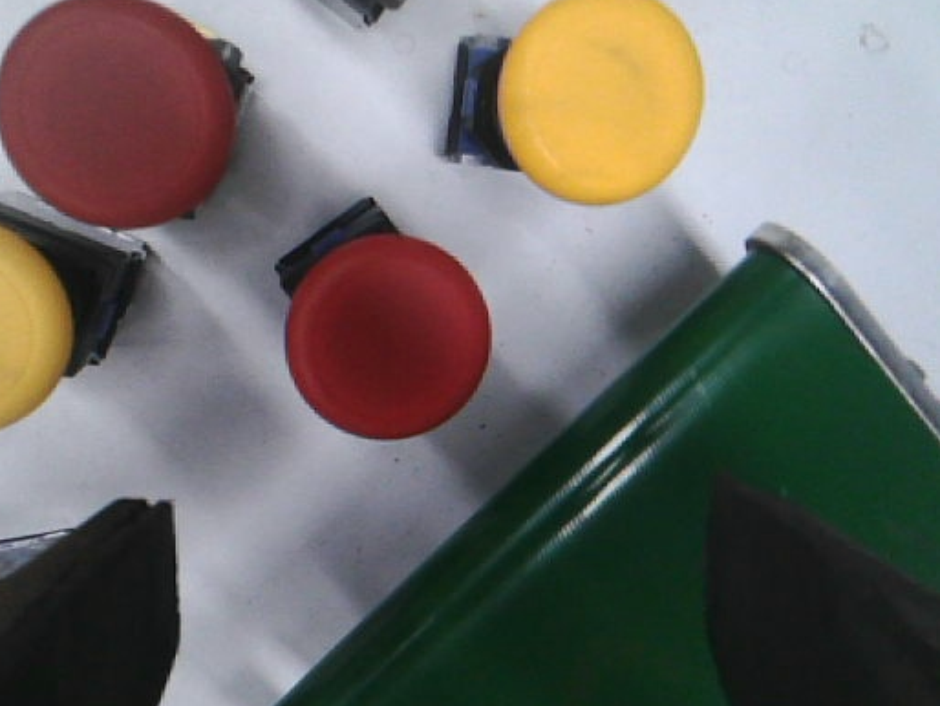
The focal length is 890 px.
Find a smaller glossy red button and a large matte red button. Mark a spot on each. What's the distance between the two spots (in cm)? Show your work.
Smaller glossy red button: at (388, 337), depth: about 16.5 cm
Large matte red button: at (117, 108), depth: about 15.0 cm
Gap in the image plane: about 5.8 cm
Depth gap = 16.5 - 15.0 = 1.5 cm
Distance = sqrt(gap in the image plane^2 + depth gap^2) = sqrt(5.8^2 + 1.5^2) = 6.0 cm
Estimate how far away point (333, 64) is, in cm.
22.4
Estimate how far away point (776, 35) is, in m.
0.240
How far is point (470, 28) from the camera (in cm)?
22.6
